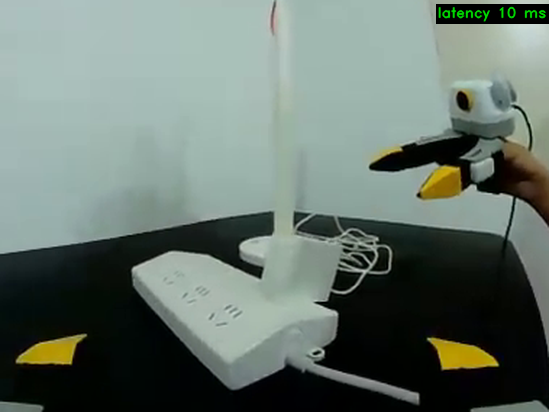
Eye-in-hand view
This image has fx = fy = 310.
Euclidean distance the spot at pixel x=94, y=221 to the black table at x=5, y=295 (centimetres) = 29.8
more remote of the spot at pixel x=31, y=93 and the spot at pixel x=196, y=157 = spot at pixel x=196, y=157
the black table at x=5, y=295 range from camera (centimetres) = 23.2
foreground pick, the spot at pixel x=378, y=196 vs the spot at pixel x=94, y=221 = spot at pixel x=94, y=221
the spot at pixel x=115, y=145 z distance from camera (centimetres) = 54.0
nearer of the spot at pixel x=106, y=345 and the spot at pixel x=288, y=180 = spot at pixel x=106, y=345
